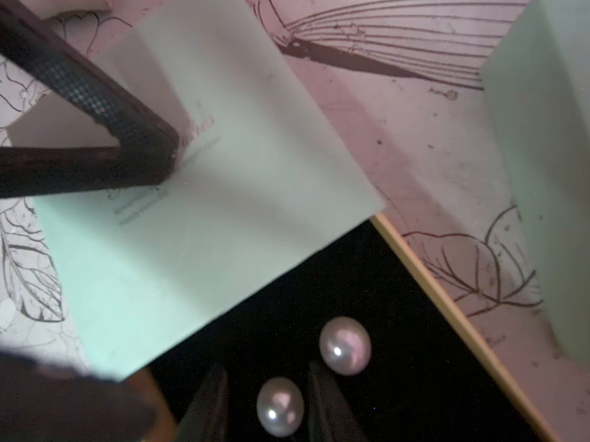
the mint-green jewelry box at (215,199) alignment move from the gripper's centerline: left 0.6 inches, then up 1.9 inches
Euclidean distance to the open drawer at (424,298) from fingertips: 2.0 inches
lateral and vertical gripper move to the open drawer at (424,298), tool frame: right 1.7 inches, then up 1.0 inches
